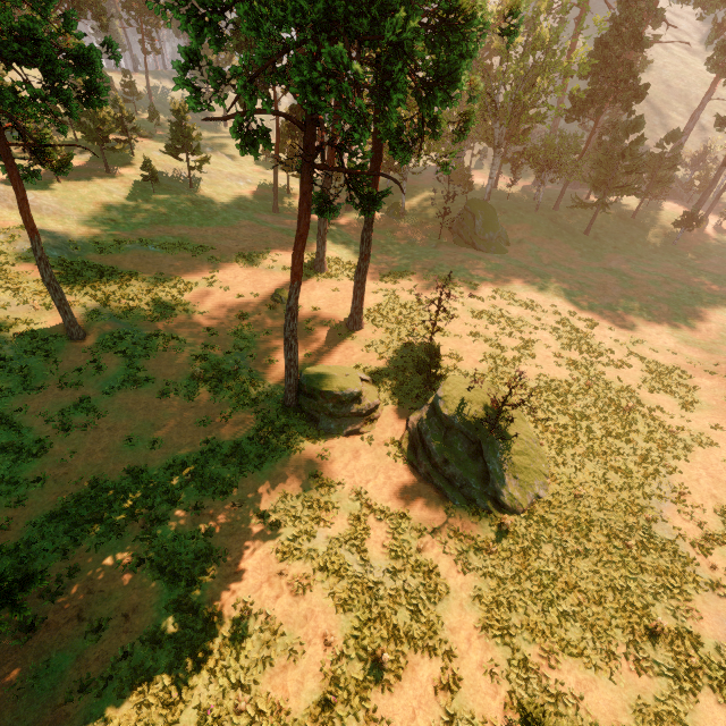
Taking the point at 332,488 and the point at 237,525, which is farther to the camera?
the point at 332,488

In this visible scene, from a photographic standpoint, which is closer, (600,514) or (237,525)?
(237,525)

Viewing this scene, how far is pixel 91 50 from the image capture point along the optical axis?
618 inches

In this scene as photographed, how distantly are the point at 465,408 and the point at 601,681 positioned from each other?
1103 cm

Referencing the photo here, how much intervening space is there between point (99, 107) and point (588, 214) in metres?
61.6

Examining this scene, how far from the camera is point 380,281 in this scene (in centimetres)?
3631

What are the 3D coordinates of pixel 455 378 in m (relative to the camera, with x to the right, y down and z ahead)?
(5.10, 0.84, 20.02)

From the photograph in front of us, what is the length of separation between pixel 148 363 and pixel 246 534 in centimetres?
1264

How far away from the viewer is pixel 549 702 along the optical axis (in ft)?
39.5

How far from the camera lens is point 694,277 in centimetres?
4428

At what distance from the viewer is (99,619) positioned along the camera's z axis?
466 inches

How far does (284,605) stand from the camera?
42.5 ft

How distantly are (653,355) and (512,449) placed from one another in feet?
66.8

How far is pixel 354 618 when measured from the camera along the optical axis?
12.9m

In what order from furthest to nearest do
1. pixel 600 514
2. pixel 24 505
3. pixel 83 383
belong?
pixel 83 383, pixel 600 514, pixel 24 505

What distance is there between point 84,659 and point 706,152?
98.3m

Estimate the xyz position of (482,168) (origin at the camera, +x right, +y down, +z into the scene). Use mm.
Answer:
(24088, -39157, 73062)

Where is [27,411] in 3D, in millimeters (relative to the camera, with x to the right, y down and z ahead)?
(-16824, 2420, 18219)

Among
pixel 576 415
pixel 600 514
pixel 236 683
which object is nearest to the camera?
pixel 236 683

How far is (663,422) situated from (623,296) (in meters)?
21.4

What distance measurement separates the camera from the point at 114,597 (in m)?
12.4

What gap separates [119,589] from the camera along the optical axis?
12664 mm

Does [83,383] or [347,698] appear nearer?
[347,698]
